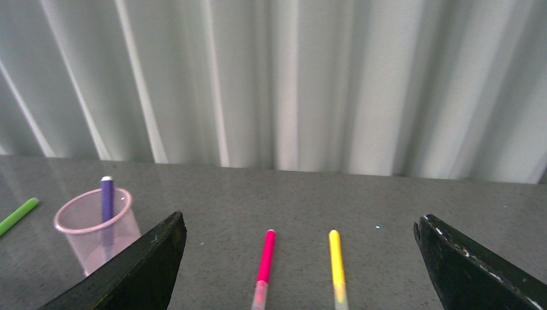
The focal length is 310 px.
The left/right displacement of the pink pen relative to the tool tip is 2.2 centimeters to the left.
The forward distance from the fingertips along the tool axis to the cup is 17.9 centimeters.
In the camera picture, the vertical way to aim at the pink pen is down.
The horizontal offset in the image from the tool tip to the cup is 21.6 centimeters to the left.
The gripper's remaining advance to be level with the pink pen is 21.3 centimeters.
